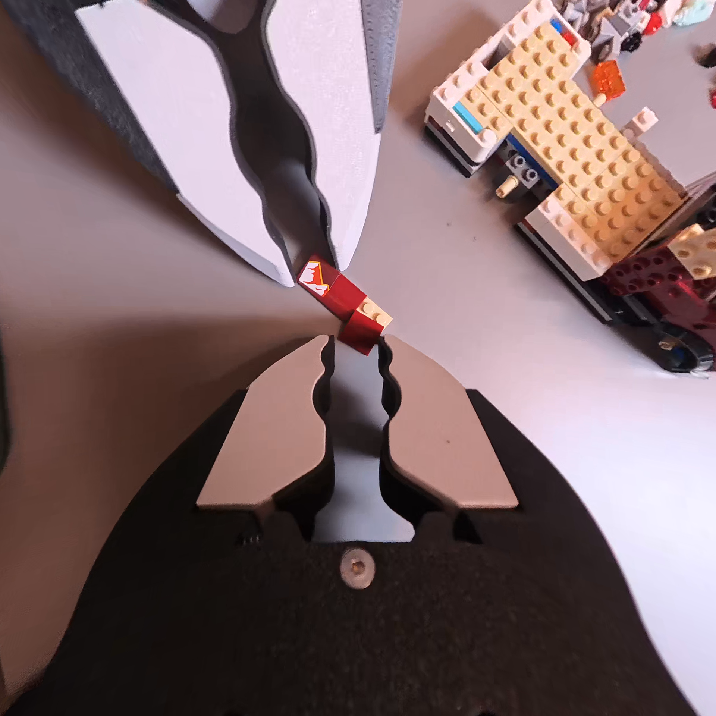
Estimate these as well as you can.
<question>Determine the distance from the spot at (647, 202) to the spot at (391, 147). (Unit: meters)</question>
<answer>0.12 meters</answer>
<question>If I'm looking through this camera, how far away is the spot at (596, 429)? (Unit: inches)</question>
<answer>6 inches</answer>
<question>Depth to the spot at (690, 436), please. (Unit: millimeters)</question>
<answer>149 millimeters</answer>
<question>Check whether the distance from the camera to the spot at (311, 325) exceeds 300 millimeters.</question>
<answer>no</answer>
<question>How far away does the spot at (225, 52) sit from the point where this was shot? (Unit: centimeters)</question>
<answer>15 centimeters</answer>
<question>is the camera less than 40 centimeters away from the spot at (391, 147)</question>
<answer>yes</answer>
